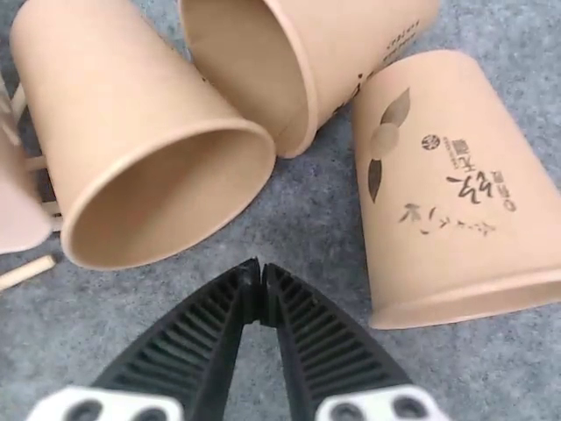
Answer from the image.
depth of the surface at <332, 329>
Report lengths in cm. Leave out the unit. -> 9.9
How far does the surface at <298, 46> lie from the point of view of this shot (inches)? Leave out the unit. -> 4.3
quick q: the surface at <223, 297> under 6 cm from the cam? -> No.
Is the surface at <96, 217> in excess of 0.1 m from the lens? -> Yes.
